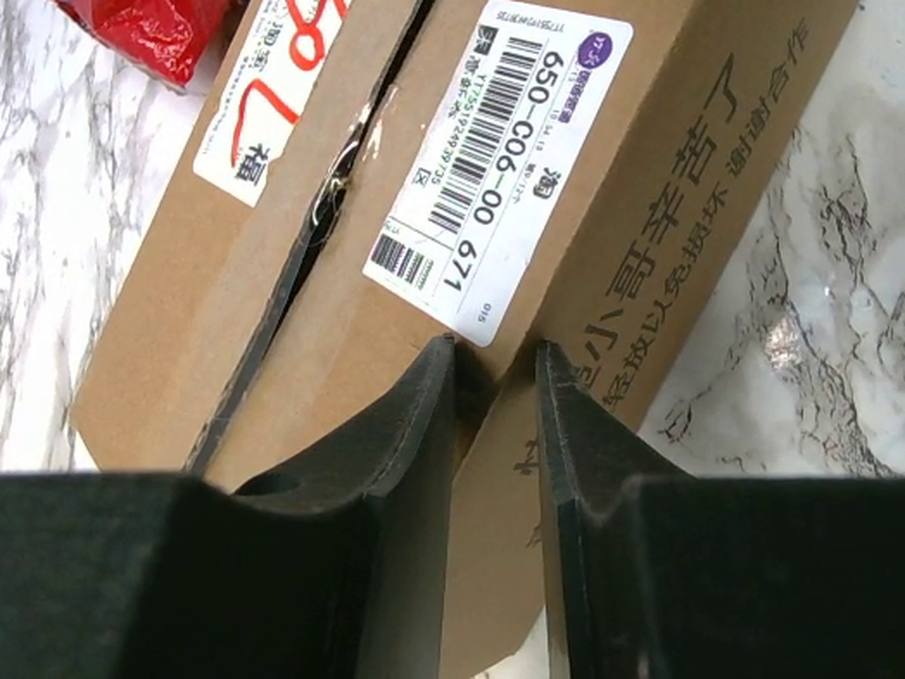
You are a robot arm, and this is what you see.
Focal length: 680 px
(1) If this photo were printed on thin paper and viewed from the printed side, on which side would the box at (632,30) be: right or left?
Solution: right
(2) If the arm reached for the image centre instead of the box at (632,30), which way would it need to shift to reach the box at (632,30), right or left?
Solution: right
